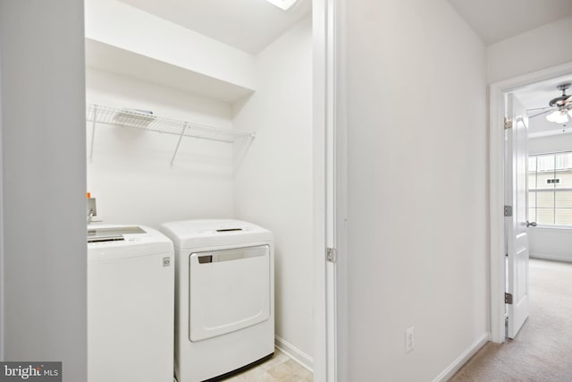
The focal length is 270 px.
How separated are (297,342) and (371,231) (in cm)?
118

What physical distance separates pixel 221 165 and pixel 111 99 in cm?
97

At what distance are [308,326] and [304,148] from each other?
120 cm

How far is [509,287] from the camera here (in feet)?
7.23

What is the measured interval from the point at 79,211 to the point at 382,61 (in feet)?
4.31

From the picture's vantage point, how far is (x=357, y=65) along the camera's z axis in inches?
45.9

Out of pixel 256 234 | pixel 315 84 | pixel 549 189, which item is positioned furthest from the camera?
pixel 549 189

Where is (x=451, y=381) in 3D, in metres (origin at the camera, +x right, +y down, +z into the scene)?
(1.02, 1.17, 1.67)

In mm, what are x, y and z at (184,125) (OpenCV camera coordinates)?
(-777, -500, 2082)

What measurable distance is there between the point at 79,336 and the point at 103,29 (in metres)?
1.83

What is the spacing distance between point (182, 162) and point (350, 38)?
1718mm

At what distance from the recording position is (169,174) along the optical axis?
228 cm

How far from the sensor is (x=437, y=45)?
165 centimetres

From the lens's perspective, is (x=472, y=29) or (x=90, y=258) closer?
(x=90, y=258)

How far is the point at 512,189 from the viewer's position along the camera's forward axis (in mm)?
2213

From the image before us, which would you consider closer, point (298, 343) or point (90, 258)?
point (90, 258)

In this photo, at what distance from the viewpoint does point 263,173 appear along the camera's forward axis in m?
2.23

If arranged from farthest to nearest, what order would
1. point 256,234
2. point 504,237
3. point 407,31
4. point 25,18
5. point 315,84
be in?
point 504,237, point 256,234, point 407,31, point 315,84, point 25,18

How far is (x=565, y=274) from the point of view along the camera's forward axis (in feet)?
13.4

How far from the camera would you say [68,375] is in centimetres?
50

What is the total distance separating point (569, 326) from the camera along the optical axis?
2381mm

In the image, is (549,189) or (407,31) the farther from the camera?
(549,189)

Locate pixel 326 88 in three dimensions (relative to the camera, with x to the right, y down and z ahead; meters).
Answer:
(0.17, -0.42, 1.11)
